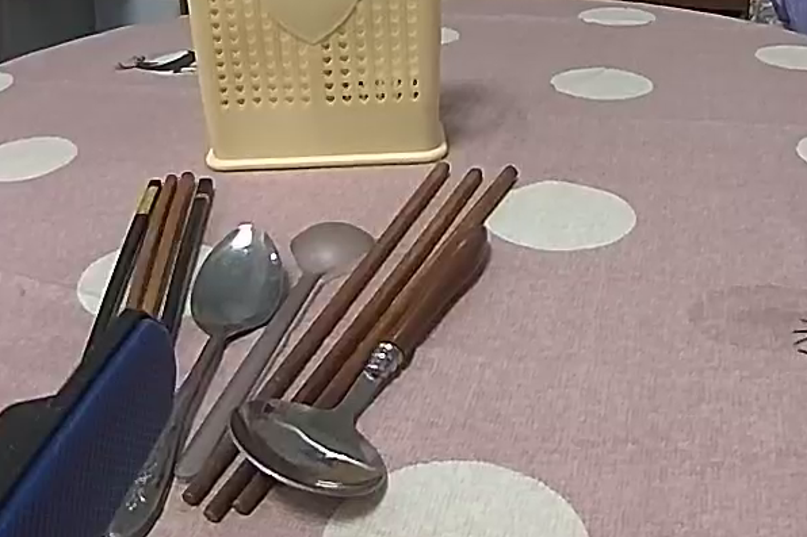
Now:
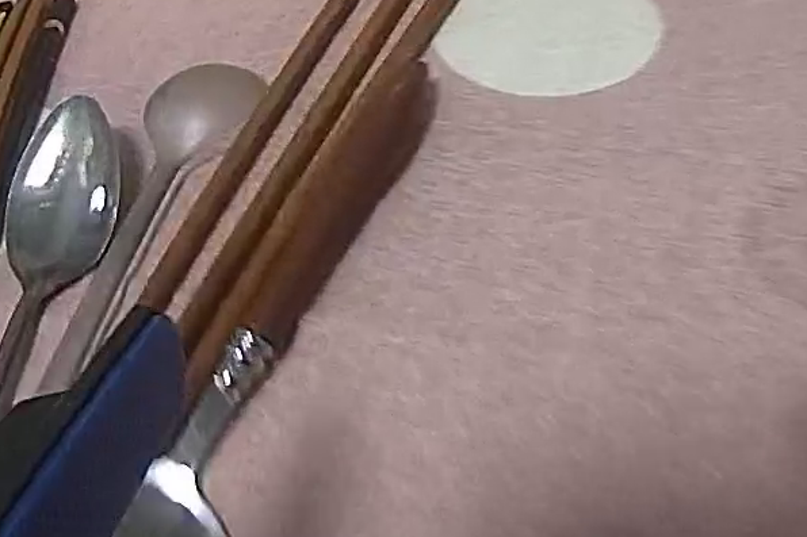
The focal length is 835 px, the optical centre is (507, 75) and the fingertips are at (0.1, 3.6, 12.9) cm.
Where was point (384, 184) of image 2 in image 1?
[460, 290]
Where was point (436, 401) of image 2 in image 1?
[506, 388]
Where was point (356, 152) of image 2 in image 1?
[442, 272]
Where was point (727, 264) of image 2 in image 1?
[682, 327]
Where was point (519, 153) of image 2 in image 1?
[546, 278]
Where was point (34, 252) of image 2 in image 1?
[218, 315]
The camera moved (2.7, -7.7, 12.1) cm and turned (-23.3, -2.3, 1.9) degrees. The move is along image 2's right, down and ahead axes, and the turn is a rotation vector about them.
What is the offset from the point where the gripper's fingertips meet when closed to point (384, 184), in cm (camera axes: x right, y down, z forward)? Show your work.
Match in image 1: (460, 290)
Lens distortion: small
Corrected for the turn = (460, 290) rotated by (23.3, 2.3, -1.9) degrees = (496, -54)
Parallax in y = -54 - 184 = -238 px
Pixels from centre = -54 - 75 = -129 px
Depth = (focal length * move down - pixels from centre * move ahead) / parallax = (835 * (-7.7) - (-129) * 12.1) / (-238) = (-6429.5 - (-1560.9)) / (-238) = -4868.6 / (-238) = 20.5 cm
Right of the camera = (x - centre x) * depth / focal length = (384 - 507) * 20.5 / 835 = -3.0 cm
Down from the camera = (y - centre y) * depth / focal length = (184 - 75) * 20.5 / 835 = 2.7 cm
Offset = (right, down, depth) - fingertips = (-3.0, 2.7, 20.5) - (0.1, 3.6, 12.9) = (-3.1, -0.9, 7.6) cm
Is that point where the fingertips would close? no
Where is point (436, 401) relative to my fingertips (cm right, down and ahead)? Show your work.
Match in image 1: (506, 388)
Lens distortion: large, but it has little effect on this depth
Corrected for the turn = (506, 388) rotated by (23.3, 2.3, -1.9) degrees = (543, 34)
Parallax in y = 34 - 401 = -367 px
Pixels from centre = 34 - 75 = -41 px
Depth = (focal length * move down - pixels from centre * move ahead) / parallax = (835 * (-7.7) - (-41) * 12.1) / (-367) = (-6429.5 - (-496.1)) / (-367) = -5933.4 / (-367) = 16.2 cm
Right of the camera ~ -1.5 cm
Down from the camera ~ 6.7 cm
Offset = (right, down, depth) - fingertips = (-1.5, 6.7, 16.2) - (0.1, 3.6, 12.9) = (-1.6, 3.1, 3.3) cm
Is that point where the fingertips would close? no
